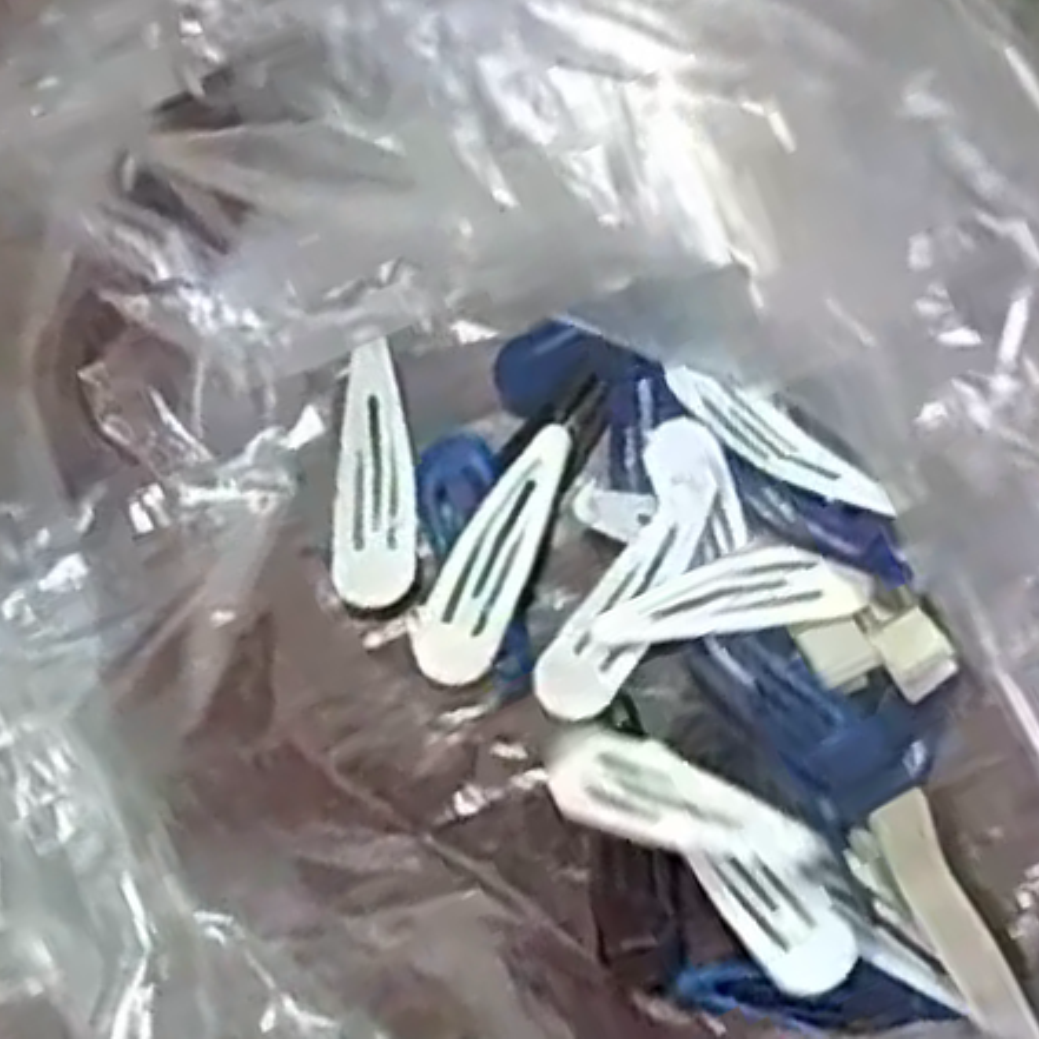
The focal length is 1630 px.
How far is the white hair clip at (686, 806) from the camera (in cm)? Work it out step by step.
Edge pixels: (546, 758), (826, 851)
Real span ≈ 4.6 cm
Span in the image = sqrt((826 - 546)^2 + (851 - 758)^2) = 295 px
Depth = focal length * real span / span in the image = 1630 * 4.6 / 295 = 25.4 cm
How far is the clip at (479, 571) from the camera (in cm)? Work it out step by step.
Edge pixels: (551, 424), (434, 682)
Real span ≈ 4.7 cm
Span in the image = sqrt((551 - 434)^2 + (682 - 424)^2) = 283 px
Depth = focal length * real span / span in the image = 1630 * 4.7 / 283 = 27.1 cm
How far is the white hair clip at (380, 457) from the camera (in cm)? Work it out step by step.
Edge pixels: (375, 339), (373, 612)
Real span ≈ 4.6 cm
Span in the image = sqrt((375 - 373)^2 + (612 - 339)^2) = 273 px
Depth = focal length * real span / span in the image = 1630 * 4.6 / 273 = 27.5 cm
